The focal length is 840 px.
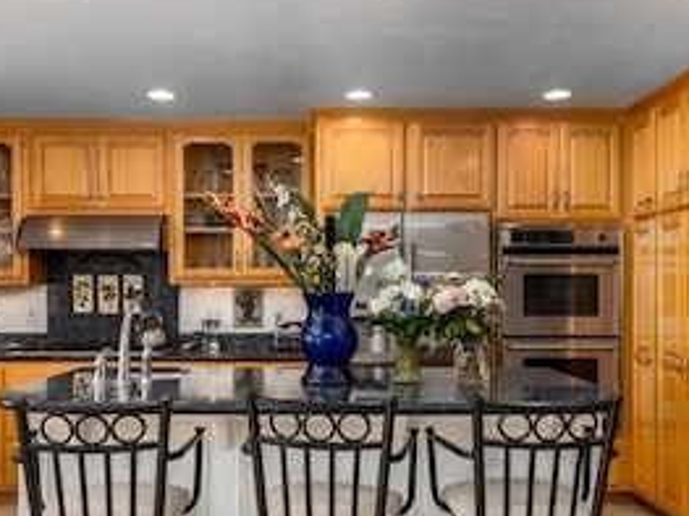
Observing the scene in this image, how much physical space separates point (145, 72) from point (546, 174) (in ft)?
7.87

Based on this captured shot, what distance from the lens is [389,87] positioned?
4.57 meters

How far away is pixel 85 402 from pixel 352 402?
81 centimetres

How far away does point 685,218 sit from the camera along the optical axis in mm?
4422

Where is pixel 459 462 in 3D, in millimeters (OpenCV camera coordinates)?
(400, 724, 2928)

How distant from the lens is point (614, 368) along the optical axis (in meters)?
5.01

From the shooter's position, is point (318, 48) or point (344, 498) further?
point (318, 48)

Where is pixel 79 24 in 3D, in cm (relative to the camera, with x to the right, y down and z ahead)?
(-110, -95, 349)

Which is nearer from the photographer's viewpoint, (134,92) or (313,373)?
(313,373)

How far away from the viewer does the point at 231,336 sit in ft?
18.3

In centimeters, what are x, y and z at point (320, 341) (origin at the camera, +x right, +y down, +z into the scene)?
(-10, 34, 332)

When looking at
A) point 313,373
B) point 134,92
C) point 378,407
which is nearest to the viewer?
point 378,407

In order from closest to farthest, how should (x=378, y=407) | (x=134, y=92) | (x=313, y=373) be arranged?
(x=378, y=407) < (x=313, y=373) < (x=134, y=92)

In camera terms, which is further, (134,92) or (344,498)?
(134,92)

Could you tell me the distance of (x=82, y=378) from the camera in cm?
317

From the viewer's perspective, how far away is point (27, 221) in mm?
5206

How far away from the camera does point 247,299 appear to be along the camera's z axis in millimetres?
5619

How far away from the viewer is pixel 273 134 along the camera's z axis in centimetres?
540

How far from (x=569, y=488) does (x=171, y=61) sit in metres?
2.62

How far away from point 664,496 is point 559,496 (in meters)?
2.12

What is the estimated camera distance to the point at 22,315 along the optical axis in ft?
18.2

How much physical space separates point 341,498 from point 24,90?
315cm

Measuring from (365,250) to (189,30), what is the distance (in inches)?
47.0
